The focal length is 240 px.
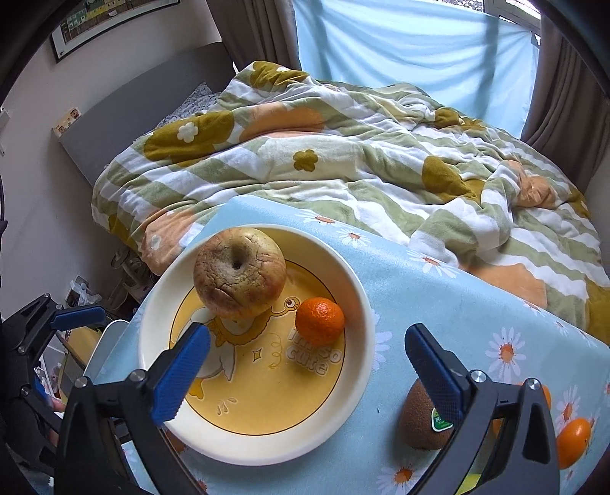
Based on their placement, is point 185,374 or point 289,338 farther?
point 289,338

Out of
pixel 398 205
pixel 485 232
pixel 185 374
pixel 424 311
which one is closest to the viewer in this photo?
pixel 185 374

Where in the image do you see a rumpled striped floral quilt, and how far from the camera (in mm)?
[343, 159], 540 mm

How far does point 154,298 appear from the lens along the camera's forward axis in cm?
18.7

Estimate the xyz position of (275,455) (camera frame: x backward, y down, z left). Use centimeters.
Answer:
(-11.1, 12.6, 1.9)

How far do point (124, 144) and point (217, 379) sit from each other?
1.14m

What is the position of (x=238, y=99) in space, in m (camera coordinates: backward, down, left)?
(-0.736, -0.637, 0.262)

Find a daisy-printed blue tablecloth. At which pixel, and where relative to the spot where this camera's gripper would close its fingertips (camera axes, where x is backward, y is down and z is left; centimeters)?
(439, 305), offset (-5.3, 0.3, -11.9)

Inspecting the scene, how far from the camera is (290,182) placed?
572 mm

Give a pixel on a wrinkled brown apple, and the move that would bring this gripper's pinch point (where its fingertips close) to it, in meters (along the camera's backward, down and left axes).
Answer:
(239, 278), offset (-0.023, -0.025, 0.045)

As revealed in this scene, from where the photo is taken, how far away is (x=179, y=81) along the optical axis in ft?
2.68

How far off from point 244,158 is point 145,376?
0.63m

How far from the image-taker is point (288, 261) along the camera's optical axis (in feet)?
0.71

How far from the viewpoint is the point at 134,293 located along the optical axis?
0.98 meters

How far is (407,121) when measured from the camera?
0.67 meters

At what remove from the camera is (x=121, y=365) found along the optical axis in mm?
184

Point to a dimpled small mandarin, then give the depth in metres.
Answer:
(320, 321), 0.156 metres

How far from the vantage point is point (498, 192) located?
401 mm

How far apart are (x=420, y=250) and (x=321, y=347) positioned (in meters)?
0.26

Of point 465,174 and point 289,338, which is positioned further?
point 465,174

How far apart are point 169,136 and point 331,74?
3.360 feet
